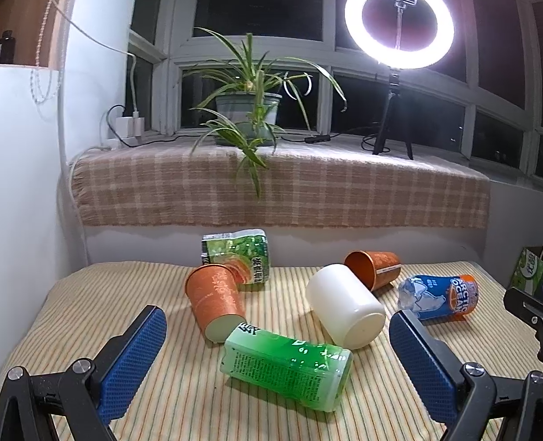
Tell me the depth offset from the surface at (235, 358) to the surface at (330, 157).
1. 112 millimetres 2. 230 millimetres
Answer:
2
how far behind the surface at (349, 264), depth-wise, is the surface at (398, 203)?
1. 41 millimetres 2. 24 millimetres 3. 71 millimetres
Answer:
3
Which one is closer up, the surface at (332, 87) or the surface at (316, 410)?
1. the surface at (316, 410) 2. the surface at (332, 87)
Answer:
1
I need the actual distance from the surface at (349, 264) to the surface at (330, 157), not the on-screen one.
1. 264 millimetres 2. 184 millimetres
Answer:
2
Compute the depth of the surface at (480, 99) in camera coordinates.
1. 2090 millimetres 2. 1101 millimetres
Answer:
2
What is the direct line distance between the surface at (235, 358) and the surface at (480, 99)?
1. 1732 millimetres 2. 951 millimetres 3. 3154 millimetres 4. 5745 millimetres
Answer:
1
